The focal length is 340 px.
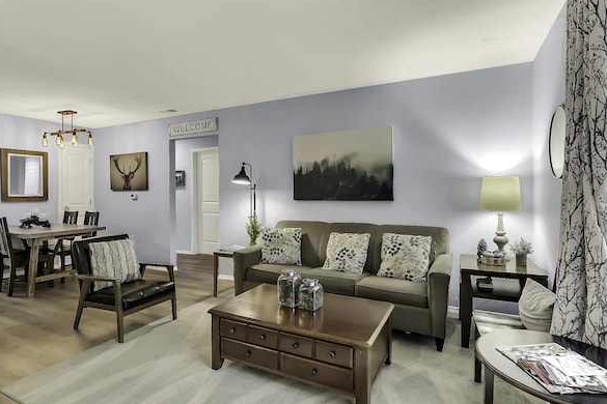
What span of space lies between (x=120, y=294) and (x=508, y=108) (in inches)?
156

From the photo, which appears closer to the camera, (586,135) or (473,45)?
(586,135)

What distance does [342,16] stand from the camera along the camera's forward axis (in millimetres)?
2352

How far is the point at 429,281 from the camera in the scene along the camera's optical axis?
108 inches

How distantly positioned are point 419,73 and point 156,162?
4.29m

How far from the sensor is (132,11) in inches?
89.1

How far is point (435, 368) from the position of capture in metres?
2.48

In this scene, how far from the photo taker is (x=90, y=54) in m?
2.95

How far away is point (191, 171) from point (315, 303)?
16.9 feet

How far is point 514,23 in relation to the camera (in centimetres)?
249

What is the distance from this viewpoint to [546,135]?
2.82m

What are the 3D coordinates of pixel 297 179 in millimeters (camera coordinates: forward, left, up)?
(4369, 81, 289)

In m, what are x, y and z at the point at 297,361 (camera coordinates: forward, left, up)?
(2.17, 0.04, -1.01)

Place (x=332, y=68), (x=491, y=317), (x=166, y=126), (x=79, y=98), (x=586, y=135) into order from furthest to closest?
(x=166, y=126) → (x=79, y=98) → (x=332, y=68) → (x=491, y=317) → (x=586, y=135)

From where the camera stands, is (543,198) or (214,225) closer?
(543,198)

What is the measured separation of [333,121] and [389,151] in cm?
81

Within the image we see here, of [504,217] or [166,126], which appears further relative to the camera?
[166,126]

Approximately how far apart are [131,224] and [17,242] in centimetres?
166

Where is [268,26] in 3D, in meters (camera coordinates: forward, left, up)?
(2.49, 0.26, 1.30)

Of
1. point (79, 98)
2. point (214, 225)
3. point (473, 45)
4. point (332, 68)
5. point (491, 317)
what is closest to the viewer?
point (491, 317)

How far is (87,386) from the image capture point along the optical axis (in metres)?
2.24

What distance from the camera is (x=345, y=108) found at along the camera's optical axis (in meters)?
4.08

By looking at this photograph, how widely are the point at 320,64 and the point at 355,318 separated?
91.6 inches
